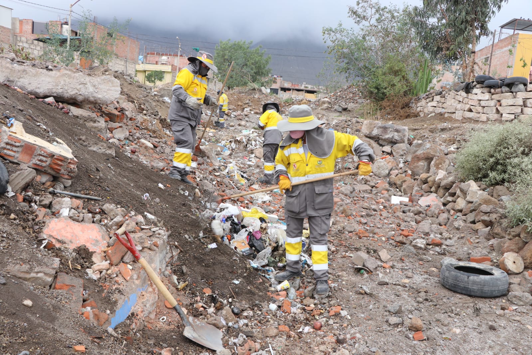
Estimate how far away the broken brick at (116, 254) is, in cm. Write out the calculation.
Opposite edges: (110, 263), (125, 247)
Real size ≈ 15.9 cm
Size in the image = √((125 − 110)² + (263 − 247)²) = 22 px
Focal length ≈ 390 px
Depth = focal length × real size / size in the image = 390 × 15.9 / 22 = 281.9 cm
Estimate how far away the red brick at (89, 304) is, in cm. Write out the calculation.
Opposite edges: (81, 305), (97, 305)
Real size ≈ 9.8 cm
Size in the image = 97 − 81 = 16 px
Depth = focal length × real size / size in the image = 390 × 9.8 / 16 = 238.9 cm
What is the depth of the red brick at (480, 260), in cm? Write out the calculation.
Opposite edges: (469, 260), (490, 259)
Real size ≈ 24.0 cm
Size in the image = √((490 − 469)² + (260 − 259)²) = 21 px
Depth = focal length × real size / size in the image = 390 × 24.0 / 21 = 445.7 cm
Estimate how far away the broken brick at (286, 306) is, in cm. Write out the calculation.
Opposite edges: (286, 299), (286, 313)
Real size ≈ 12.2 cm
Size in the image = 313 − 299 = 14 px
Depth = focal length × real size / size in the image = 390 × 12.2 / 14 = 339.9 cm
